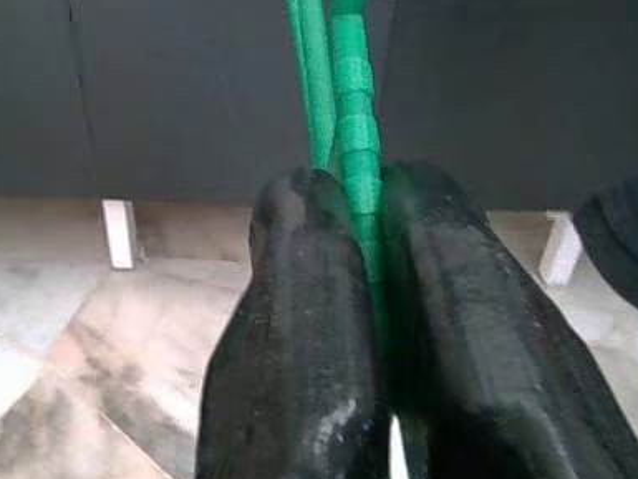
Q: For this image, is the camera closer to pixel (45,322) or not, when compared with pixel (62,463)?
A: No.
